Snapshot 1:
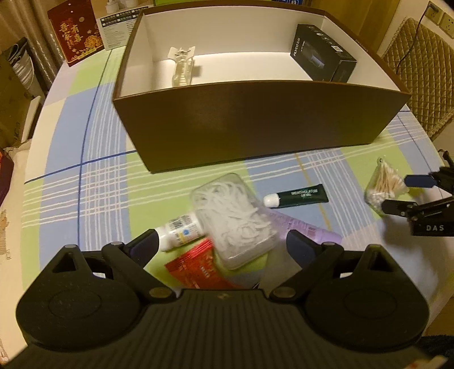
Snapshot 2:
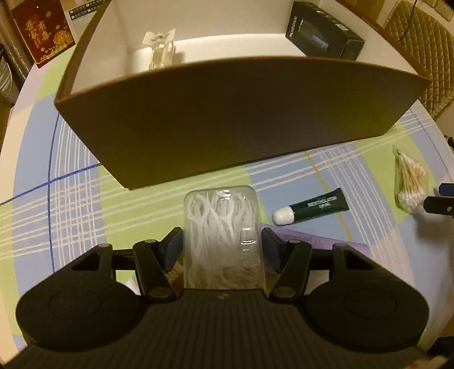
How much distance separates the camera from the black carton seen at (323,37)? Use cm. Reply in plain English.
The camera is 23.0 centimetres from the black carton seen at (323,37).
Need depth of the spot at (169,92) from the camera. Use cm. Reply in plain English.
It's 9.9 centimetres away.
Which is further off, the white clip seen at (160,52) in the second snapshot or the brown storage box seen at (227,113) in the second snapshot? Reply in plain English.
The more distant is the white clip.
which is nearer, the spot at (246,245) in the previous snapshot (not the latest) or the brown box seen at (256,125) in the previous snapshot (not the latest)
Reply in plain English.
The spot at (246,245) in the previous snapshot (not the latest) is in front.
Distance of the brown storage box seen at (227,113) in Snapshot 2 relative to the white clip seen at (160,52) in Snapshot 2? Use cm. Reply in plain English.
About 17.4 centimetres.
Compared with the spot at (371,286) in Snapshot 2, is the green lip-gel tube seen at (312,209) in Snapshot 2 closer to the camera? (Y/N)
N
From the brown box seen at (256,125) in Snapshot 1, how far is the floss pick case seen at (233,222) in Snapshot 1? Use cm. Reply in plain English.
It's about 9.3 centimetres.
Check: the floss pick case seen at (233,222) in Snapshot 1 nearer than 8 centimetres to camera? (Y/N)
N
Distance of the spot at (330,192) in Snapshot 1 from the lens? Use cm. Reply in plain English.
About 24.1 centimetres from the camera.
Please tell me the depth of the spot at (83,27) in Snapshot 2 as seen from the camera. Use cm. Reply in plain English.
Depth: 26.4 centimetres.
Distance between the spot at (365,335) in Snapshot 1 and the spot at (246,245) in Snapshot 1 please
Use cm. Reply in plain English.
Just about 13.3 centimetres.
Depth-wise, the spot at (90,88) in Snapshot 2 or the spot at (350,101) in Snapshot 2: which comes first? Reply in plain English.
I'd say the spot at (90,88) in Snapshot 2.
